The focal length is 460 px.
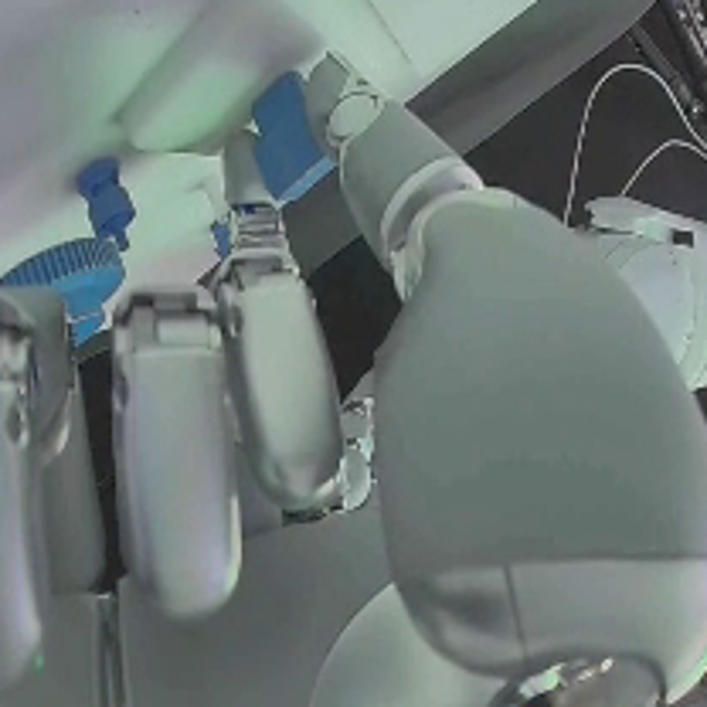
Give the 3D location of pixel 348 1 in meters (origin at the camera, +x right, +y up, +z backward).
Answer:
(-0.001, 0.082, -0.117)

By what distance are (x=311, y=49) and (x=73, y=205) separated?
0.08 metres

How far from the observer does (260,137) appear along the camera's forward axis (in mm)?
125

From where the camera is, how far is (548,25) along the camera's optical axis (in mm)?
259

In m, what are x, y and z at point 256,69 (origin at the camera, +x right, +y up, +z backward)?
(-0.026, 0.060, -0.110)

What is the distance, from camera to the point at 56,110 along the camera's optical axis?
0.276ft

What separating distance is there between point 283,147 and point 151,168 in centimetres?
5.1

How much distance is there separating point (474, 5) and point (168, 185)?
0.437ft

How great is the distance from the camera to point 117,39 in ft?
0.26

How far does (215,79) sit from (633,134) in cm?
78.6

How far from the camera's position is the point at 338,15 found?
4.70 inches

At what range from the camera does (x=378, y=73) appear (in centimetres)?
17.5

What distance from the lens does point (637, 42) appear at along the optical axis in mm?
535

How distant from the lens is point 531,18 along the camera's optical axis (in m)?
0.23

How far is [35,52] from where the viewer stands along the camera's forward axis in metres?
0.07

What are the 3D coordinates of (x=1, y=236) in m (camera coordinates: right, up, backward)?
(-0.105, 0.023, -0.110)
